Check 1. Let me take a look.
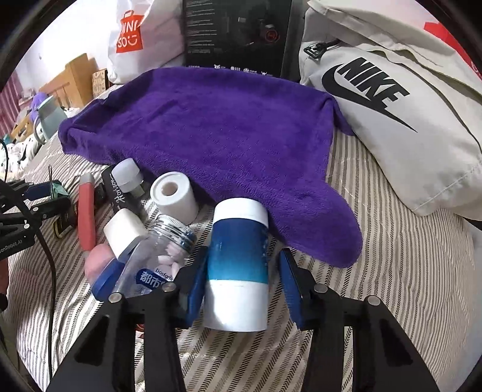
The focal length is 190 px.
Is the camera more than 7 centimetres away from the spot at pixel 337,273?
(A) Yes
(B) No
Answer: A
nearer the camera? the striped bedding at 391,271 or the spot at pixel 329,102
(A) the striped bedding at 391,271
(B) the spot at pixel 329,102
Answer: A
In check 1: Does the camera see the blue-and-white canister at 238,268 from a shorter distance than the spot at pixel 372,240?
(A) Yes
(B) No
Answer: A
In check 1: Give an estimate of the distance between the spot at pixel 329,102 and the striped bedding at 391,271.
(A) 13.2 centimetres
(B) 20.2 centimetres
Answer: B
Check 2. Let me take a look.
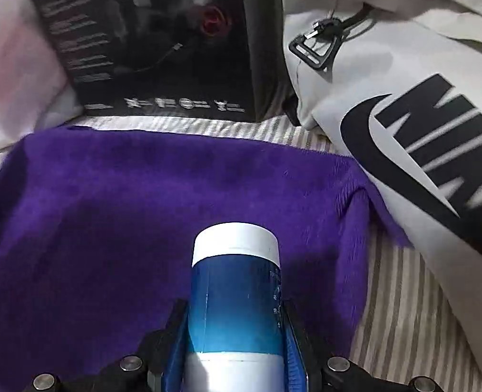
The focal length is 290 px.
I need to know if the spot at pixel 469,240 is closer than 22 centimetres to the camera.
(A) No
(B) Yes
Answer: B
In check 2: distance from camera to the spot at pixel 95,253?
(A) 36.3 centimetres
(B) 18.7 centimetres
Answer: B
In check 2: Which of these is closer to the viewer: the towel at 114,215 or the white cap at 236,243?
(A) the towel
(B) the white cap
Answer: B
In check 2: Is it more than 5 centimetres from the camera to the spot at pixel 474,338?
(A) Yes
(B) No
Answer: A
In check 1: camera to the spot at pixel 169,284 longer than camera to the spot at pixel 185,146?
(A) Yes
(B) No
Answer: B
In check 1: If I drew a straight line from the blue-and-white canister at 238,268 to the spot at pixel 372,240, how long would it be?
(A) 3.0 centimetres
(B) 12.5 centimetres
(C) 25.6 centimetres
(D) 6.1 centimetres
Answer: B
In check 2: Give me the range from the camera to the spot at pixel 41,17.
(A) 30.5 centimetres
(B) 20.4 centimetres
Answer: B
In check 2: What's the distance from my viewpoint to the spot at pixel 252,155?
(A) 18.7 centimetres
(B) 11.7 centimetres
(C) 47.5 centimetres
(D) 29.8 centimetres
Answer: A
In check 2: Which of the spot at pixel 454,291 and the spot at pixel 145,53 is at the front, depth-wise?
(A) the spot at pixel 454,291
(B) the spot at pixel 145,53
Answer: A
